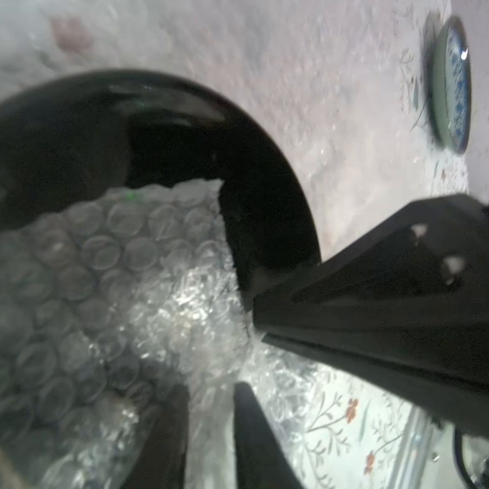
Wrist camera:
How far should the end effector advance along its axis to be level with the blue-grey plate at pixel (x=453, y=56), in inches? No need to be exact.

13

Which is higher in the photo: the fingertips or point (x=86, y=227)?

point (x=86, y=227)

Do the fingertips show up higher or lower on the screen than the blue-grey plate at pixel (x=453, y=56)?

lower

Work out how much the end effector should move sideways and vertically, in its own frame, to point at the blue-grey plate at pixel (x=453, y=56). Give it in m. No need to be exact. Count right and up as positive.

(+0.28, +0.13)

